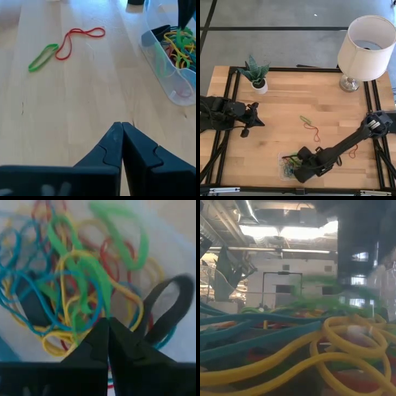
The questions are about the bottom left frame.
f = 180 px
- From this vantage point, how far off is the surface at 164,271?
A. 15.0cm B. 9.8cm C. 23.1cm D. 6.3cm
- A. 15.0cm
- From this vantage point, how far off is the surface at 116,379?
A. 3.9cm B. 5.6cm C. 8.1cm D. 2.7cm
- C. 8.1cm
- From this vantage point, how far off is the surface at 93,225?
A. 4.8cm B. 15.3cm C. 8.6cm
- B. 15.3cm
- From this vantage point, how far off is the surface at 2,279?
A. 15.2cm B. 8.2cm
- A. 15.2cm
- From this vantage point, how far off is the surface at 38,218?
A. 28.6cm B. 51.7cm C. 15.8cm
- C. 15.8cm
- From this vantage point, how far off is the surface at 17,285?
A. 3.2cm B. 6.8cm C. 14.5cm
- C. 14.5cm
